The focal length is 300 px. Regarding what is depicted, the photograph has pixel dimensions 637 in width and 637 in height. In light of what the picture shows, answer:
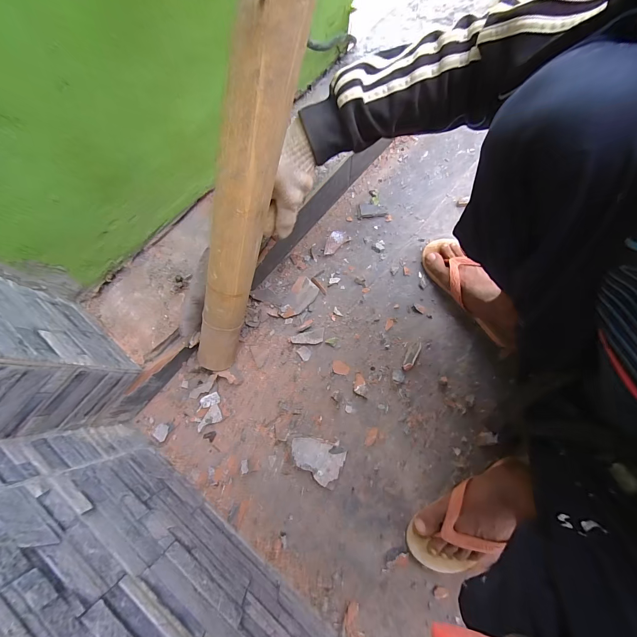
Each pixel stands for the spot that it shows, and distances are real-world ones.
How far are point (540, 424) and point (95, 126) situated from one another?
0.610 meters

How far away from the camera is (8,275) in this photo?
0.353 m

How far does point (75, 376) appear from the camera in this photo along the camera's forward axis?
0.330 m

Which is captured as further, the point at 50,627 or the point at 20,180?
the point at 20,180

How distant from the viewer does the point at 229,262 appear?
354 mm

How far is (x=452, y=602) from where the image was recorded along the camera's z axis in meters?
0.446

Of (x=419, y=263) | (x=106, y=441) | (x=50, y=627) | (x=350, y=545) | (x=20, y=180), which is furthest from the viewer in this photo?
(x=419, y=263)

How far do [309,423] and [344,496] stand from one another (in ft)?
0.406

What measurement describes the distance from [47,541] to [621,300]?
495mm

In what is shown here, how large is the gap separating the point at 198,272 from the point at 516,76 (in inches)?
15.51

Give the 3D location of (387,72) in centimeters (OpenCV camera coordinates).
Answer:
(7.5, -26.8, 32.9)

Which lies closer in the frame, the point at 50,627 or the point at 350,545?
the point at 50,627

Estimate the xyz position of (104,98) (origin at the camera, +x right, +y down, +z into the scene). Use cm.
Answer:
(-21.9, -22.4, 30.8)

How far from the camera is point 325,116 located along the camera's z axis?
34.6 cm

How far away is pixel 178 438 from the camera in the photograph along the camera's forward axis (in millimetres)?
502

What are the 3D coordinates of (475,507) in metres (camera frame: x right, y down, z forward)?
(0.219, 0.264, 0.423)

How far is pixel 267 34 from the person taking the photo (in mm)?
218

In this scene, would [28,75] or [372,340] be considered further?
[372,340]

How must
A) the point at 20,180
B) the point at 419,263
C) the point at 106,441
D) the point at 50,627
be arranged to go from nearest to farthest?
the point at 50,627 < the point at 20,180 < the point at 106,441 < the point at 419,263

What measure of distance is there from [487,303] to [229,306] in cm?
40.8

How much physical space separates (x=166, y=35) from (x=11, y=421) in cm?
41.9

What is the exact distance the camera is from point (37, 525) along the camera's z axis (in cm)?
26.1

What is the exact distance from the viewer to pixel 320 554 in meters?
0.470
